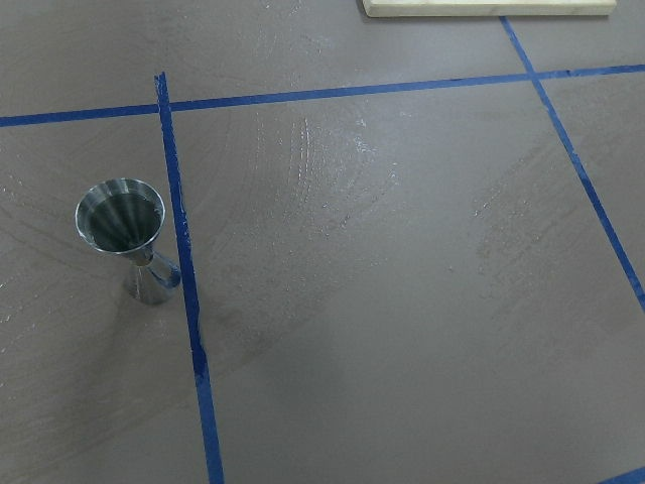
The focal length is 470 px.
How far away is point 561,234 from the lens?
1.476ft

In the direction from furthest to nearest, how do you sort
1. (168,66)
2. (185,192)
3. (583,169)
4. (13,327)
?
1. (583,169)
2. (168,66)
3. (185,192)
4. (13,327)

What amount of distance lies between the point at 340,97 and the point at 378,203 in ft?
0.40

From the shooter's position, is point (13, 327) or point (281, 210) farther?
point (281, 210)

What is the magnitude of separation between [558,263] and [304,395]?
266mm

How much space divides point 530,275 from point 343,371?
7.75 inches

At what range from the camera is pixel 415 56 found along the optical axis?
0.51 metres

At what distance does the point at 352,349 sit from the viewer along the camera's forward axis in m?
0.37

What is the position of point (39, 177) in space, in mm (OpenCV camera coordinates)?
(-236, -55, 389)

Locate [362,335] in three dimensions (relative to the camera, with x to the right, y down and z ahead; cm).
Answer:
(3.2, 7.4, 38.0)

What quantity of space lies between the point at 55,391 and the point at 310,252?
0.705ft

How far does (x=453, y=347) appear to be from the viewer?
0.39 m

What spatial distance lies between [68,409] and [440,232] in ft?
1.08

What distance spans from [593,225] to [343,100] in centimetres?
27.6

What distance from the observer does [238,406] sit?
344 mm

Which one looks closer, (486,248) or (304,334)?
(304,334)

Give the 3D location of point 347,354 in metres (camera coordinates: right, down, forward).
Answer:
(0.019, 0.087, 0.372)

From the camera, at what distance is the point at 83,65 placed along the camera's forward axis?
0.44 meters

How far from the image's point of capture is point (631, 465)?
372mm

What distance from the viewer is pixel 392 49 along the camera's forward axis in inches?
20.08

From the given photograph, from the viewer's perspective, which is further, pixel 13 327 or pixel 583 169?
pixel 583 169

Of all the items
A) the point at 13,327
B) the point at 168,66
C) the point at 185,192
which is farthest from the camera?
the point at 168,66

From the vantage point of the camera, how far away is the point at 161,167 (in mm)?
410
